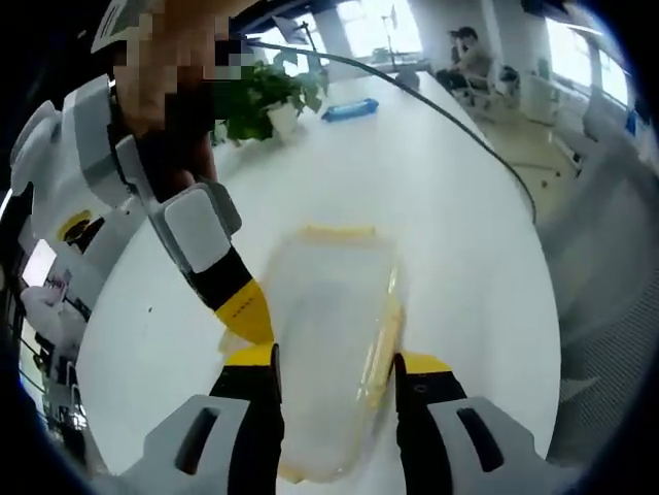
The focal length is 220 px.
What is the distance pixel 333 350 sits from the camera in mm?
183

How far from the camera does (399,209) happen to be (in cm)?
27.1

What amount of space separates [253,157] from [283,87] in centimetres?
23.2

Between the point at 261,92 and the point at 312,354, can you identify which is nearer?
the point at 312,354

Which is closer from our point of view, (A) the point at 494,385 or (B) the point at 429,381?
(B) the point at 429,381

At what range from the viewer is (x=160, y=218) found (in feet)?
0.196

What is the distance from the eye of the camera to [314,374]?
0.561 feet

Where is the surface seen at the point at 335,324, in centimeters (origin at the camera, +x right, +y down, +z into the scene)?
(-0.1, 7.1, 19.9)

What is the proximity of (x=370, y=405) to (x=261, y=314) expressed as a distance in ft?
0.395

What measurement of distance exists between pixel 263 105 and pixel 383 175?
1.323ft

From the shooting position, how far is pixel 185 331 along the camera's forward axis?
0.789ft

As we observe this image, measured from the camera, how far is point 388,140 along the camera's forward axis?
41.1 centimetres

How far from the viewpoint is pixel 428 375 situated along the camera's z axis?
2.96 inches

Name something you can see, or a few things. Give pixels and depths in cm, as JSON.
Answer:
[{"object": "potted plant", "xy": [257, 98], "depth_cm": 43.9}, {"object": "white table", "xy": [463, 227], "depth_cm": 22.3}]

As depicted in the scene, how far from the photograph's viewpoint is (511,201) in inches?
8.77

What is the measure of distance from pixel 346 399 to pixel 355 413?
1.5 cm

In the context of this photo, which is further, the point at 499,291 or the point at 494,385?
the point at 499,291

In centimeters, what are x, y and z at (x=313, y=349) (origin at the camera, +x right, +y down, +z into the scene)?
(-2.1, 9.2, 18.8)
